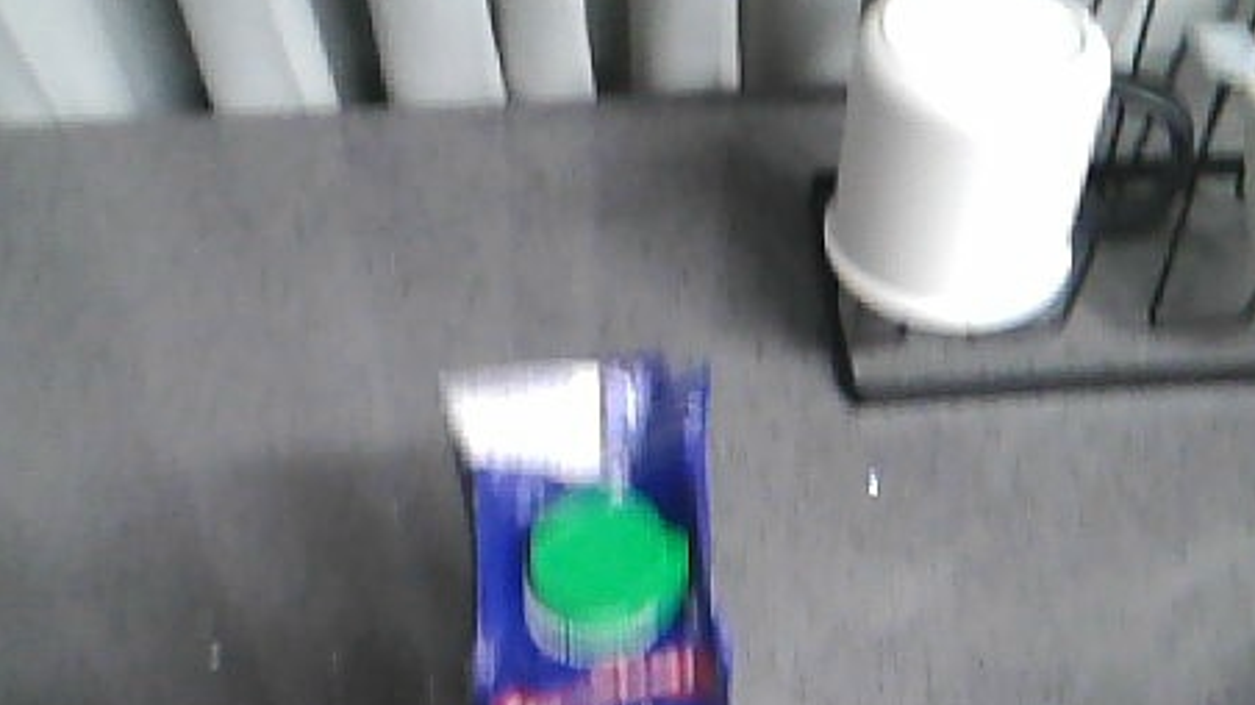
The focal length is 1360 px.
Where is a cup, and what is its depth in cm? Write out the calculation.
Position in the image: (981, 81)
Edge pixels: (844, 286), (1097, 25)
Size in the image = sqrt((1097 - 844)^2 + (286 - 25)^2) = 363 px
Actual size: about 12.5 cm
Distance = focal length * actual size / size in the image = 1360 * 12.5 / 363 = 46.8 cm
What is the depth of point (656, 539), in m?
0.310
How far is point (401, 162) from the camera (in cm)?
65.5
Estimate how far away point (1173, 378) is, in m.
0.603
